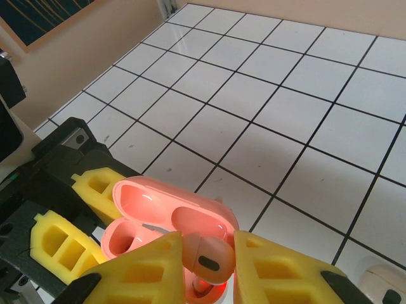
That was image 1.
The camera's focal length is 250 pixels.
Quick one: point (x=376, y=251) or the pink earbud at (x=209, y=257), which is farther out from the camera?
Point (x=376, y=251)
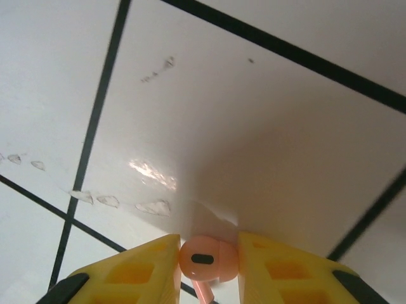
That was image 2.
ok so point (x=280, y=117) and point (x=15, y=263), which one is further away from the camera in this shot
Point (x=15, y=263)
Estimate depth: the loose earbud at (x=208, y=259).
Around 8.7 centimetres
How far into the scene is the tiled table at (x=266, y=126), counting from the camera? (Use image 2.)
Around 7.9 centimetres
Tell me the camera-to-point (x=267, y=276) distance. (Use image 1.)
Around 7.1 centimetres
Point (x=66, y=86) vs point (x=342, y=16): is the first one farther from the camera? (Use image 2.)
Yes
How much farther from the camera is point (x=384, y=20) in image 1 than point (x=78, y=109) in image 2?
36.5 centimetres
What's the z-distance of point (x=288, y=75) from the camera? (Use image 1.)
Around 47.6 centimetres
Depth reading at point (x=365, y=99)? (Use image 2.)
Around 6.9 centimetres
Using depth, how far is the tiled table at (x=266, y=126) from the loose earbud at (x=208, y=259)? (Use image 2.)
Around 4.9 centimetres
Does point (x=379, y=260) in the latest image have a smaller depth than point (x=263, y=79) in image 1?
Yes
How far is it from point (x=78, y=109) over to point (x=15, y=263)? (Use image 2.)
Around 10.3 centimetres
